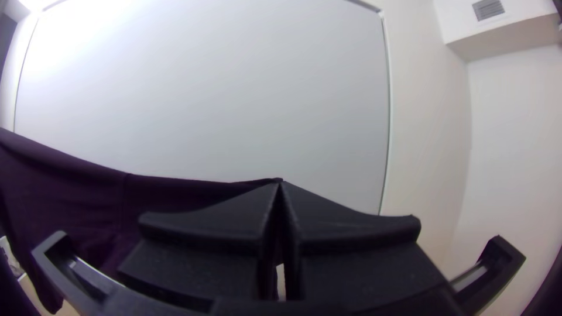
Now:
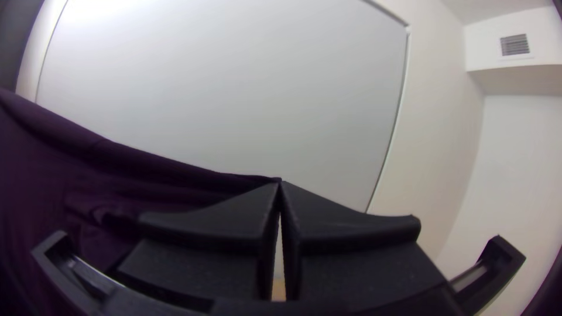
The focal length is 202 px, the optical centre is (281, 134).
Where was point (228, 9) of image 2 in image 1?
[191, 29]
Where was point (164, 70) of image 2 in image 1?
[134, 111]
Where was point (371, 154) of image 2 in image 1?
[373, 154]
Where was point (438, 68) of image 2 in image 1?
[418, 50]
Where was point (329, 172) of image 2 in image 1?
[335, 184]
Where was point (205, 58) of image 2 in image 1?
[176, 89]
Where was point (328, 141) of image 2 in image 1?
[327, 152]
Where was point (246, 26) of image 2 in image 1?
[214, 44]
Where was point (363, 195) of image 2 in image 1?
[372, 199]
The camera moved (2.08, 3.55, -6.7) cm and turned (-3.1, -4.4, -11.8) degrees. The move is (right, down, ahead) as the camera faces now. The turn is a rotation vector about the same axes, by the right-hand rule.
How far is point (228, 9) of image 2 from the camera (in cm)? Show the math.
In image 1: (191, 29)
Lens distortion: too large to triangulate
Depth by eye ~ 59.0 cm
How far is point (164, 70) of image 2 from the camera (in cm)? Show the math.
In image 1: (134, 111)
Lens distortion: too large to triangulate
Depth by eye ~ 57.0 cm
